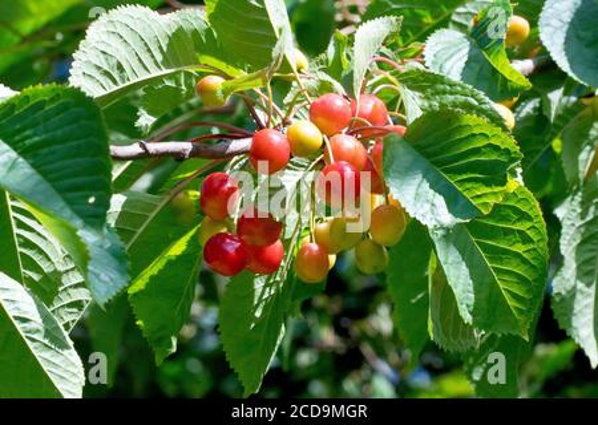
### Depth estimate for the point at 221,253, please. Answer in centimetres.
Close to 64.2 cm.

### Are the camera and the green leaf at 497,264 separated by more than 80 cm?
No

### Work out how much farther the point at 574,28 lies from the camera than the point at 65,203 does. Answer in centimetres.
The point at 574,28 sits 19.9 cm further back.

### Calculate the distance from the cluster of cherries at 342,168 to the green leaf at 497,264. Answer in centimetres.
Approximately 8.2 cm.

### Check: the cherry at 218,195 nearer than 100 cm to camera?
Yes

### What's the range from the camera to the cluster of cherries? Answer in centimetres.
It's about 59.8 cm away.

